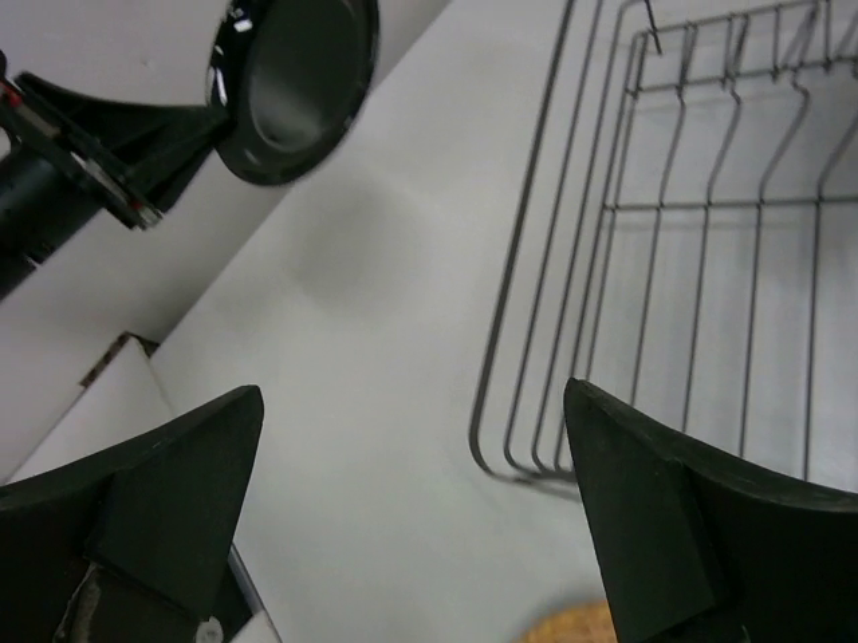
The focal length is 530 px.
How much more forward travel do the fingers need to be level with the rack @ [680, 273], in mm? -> It's 176 mm.
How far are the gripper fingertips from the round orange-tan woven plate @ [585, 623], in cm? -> 23.0 cm in a straight line.
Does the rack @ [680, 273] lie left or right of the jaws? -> The answer is right.
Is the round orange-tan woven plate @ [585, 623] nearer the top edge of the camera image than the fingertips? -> No.
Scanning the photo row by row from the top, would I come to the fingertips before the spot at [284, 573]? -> Yes.
